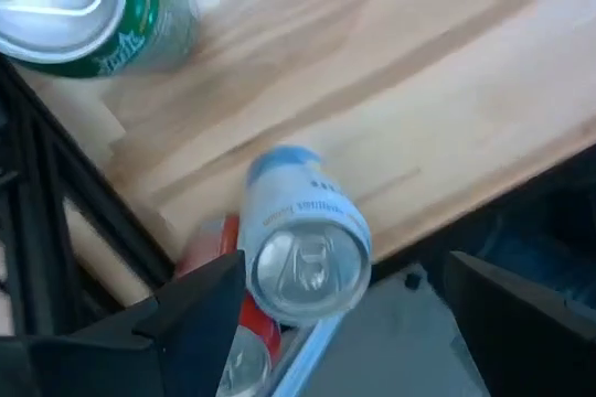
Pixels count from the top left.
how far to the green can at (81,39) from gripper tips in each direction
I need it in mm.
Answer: left 85 millimetres; up 66 millimetres; forward 29 millimetres
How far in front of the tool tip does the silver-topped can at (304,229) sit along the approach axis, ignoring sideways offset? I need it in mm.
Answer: about 37 millimetres
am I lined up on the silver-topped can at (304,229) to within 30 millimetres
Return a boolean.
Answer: true
